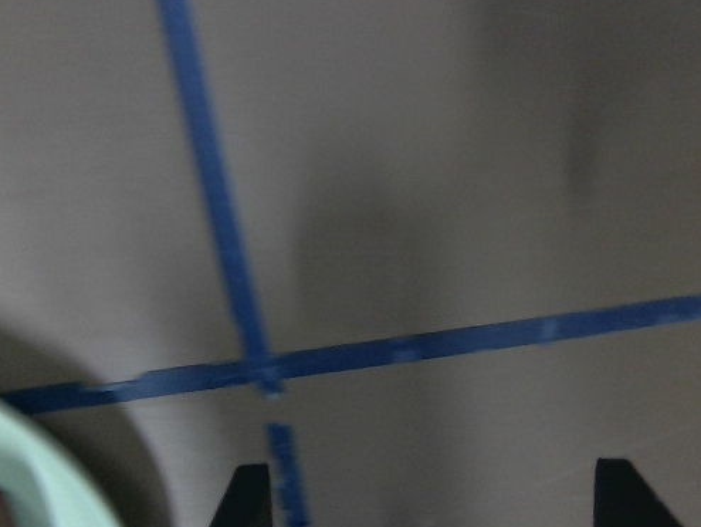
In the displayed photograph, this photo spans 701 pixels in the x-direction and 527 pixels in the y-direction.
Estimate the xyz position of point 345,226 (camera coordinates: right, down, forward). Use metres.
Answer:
(-0.002, -0.013, 0.229)

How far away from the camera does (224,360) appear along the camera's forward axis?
0.783ft

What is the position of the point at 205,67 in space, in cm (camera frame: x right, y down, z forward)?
(-4.7, -6.3, 21.4)

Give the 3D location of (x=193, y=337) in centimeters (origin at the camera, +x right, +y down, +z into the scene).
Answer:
(-5.5, 2.6, 23.6)

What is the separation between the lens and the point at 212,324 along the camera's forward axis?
235mm

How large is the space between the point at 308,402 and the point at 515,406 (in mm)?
78

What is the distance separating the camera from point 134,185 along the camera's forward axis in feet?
0.729

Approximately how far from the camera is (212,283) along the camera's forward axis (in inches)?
9.12

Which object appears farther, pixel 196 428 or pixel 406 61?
pixel 196 428

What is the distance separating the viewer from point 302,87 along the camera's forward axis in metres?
0.217

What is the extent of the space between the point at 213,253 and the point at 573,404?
5.72 inches

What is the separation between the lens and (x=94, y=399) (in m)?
0.240

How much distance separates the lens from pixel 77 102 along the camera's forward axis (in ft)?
0.706

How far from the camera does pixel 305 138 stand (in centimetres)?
22.1

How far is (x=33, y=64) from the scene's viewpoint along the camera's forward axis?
21.2 centimetres

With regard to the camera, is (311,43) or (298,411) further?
(298,411)

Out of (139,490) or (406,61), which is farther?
(139,490)

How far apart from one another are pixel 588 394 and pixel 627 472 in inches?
4.42

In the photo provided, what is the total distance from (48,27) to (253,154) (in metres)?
0.073

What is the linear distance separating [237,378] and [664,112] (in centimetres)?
17.7

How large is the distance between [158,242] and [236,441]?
7.9cm
